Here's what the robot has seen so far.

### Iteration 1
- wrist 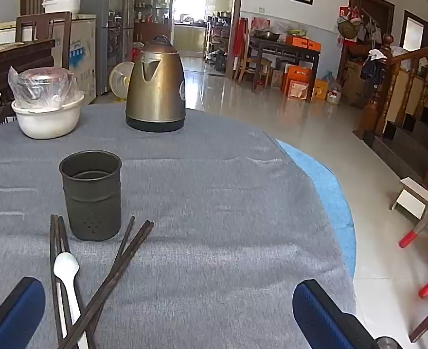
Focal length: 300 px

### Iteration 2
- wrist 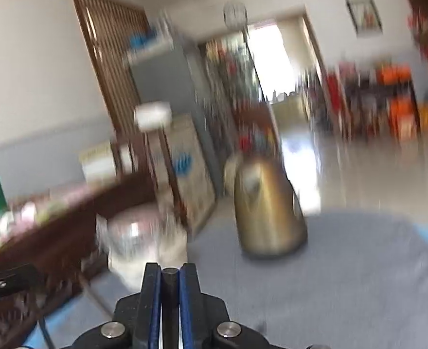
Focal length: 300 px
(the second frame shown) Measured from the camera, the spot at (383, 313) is 0.350 m away.
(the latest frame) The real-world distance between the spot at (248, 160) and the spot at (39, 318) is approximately 0.578 m.
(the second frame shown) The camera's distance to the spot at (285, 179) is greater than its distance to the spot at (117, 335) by 0.530 m.
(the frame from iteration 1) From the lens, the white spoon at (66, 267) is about 0.302 m away.
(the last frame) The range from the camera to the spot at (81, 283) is 0.621 m.
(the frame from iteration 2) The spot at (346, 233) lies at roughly 0.608 m from the camera.
